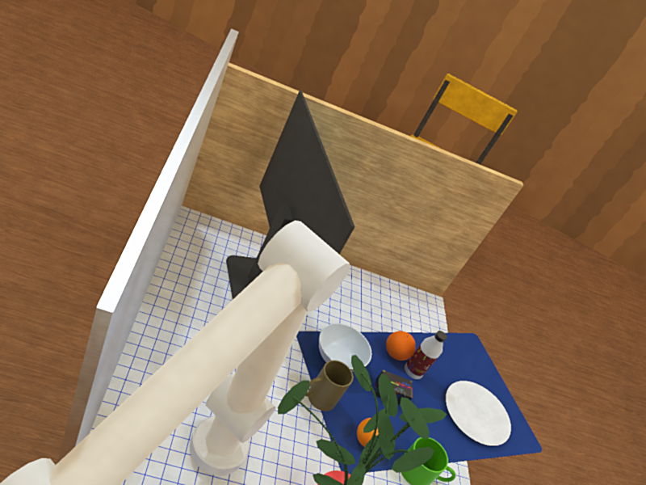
Q1. Report the depth value at the bowl at column 343, row 344. Report lengths in m.
A1. 1.69 m.

Q2. How much distance lies between the bowl at column 343, row 344 and the mug at column 433, row 464, point to point, in m?
A2. 0.39 m.

Q3. how far between pixel column 427, row 339 and the plate at column 478, row 413
Report lengths in m.
A3. 0.26 m.

Q4. How far into the scene is the plate at column 478, row 413, counting from the camera, in m?
A4. 1.71 m.

Q5. Please estimate how far pixel column 346, row 162 lies from pixel column 261, row 369. Report lengths in m.
A5. 0.87 m.

Q6. The mug at column 433, row 464 is how far from the camera, in m?
A6. 1.50 m.

